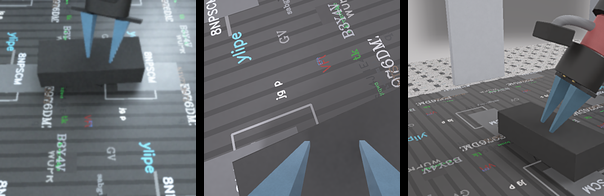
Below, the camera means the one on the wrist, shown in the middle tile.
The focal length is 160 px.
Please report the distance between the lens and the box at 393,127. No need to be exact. About 12 centimetres from the camera.
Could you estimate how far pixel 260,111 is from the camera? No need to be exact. Close to 20 centimetres.
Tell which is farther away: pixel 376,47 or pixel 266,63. Pixel 266,63 is further away.
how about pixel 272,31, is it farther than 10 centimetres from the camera yes
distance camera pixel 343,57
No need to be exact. I'd estimate 19 centimetres.
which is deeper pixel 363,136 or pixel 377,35 Pixel 377,35, by depth.
